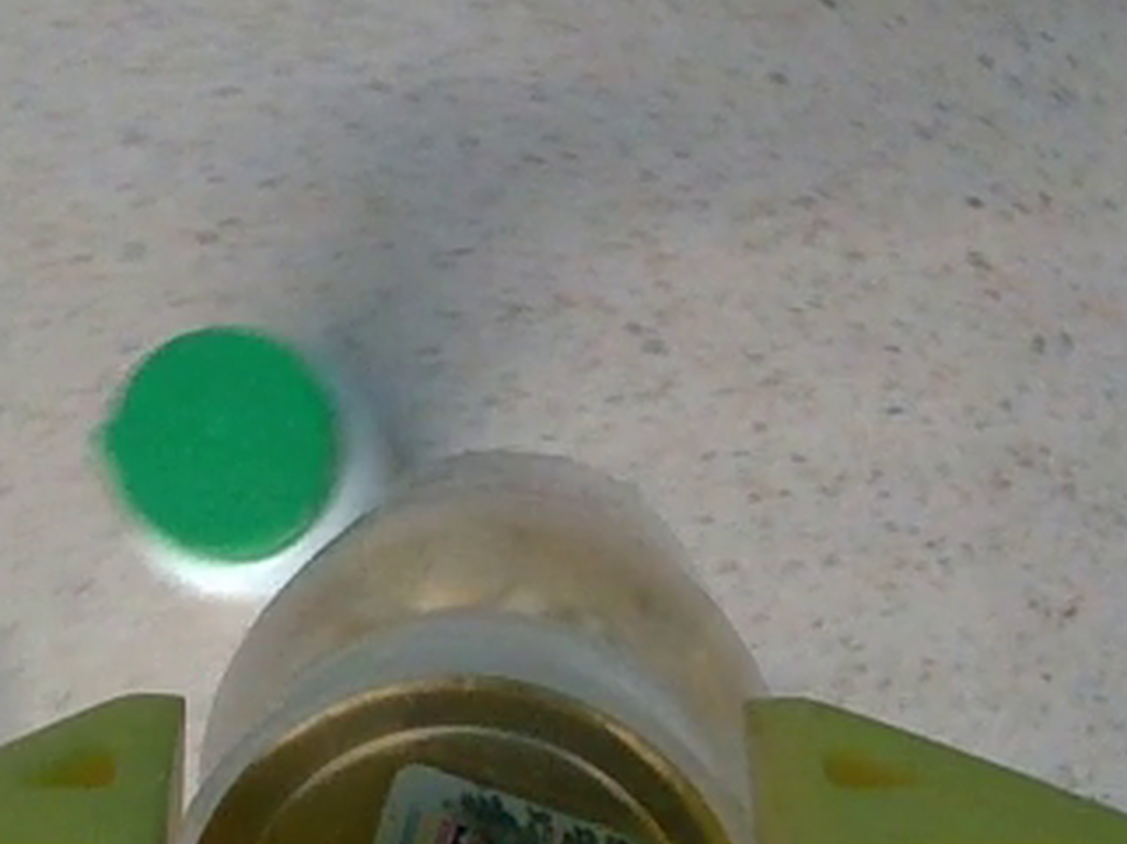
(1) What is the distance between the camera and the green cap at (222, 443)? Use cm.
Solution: 23.5 centimetres
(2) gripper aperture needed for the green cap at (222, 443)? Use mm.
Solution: 41 millimetres
